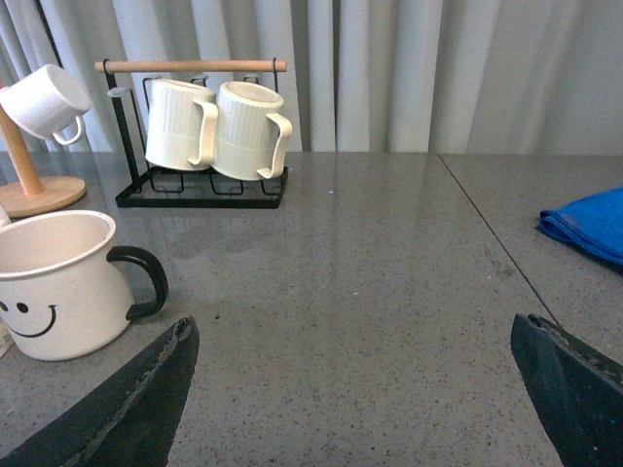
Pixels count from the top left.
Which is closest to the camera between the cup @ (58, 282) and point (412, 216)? the cup @ (58, 282)
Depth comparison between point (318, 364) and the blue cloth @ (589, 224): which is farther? the blue cloth @ (589, 224)
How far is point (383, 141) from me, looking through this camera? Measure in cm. 74.1cm
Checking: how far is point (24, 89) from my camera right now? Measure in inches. 18.1in
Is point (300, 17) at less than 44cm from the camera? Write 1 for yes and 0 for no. 0
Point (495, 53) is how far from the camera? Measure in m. 0.653m
